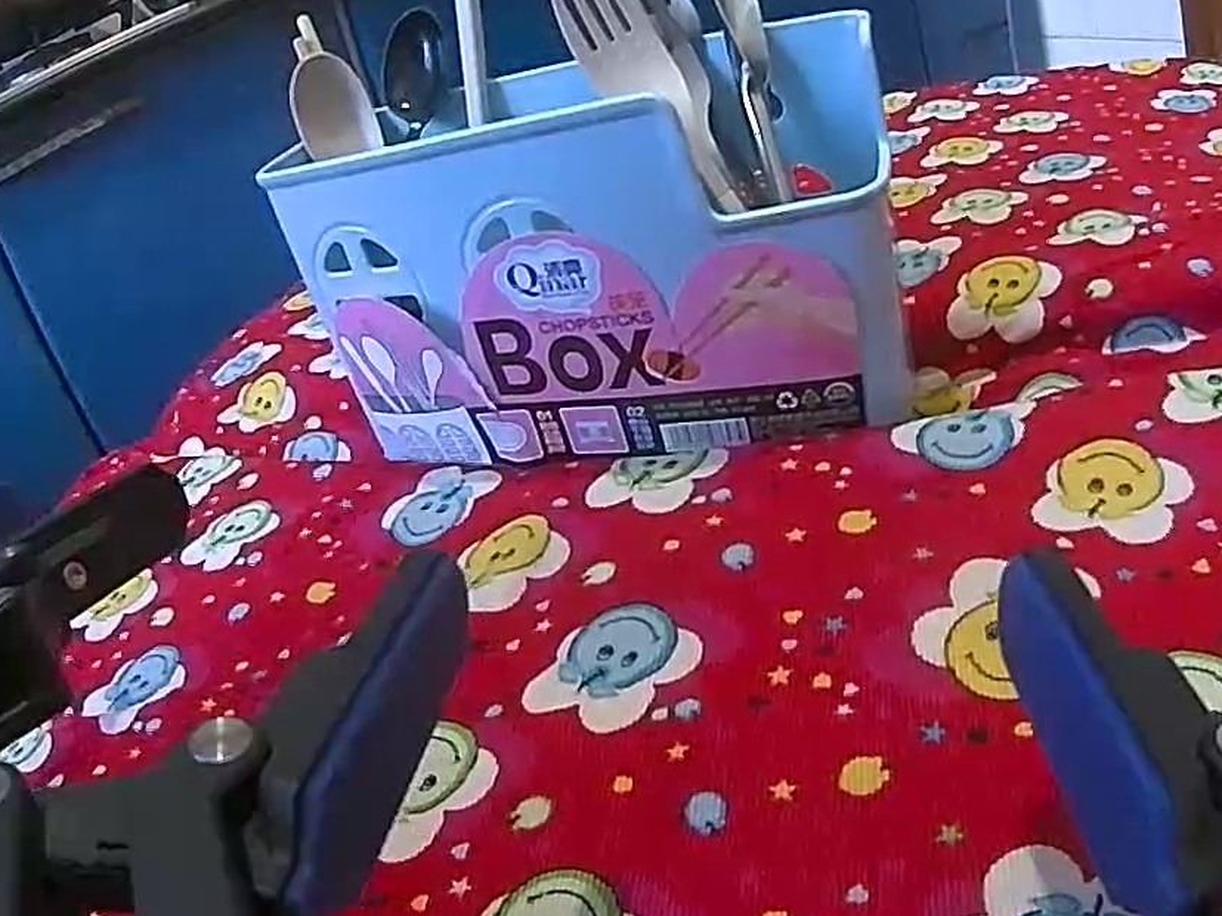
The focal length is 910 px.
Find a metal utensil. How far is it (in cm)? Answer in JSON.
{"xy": [615, 42], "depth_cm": 26.4}
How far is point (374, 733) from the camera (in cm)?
8.1
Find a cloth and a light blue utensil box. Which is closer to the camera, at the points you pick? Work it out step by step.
Cloth: pixel (729, 862), depth ≈ 14.2 cm
Light blue utensil box: pixel (597, 315), depth ≈ 24.9 cm
Comparison: 14.2 < 24.9
Closer to the camera: cloth
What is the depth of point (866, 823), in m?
0.142
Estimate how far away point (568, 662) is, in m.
0.198
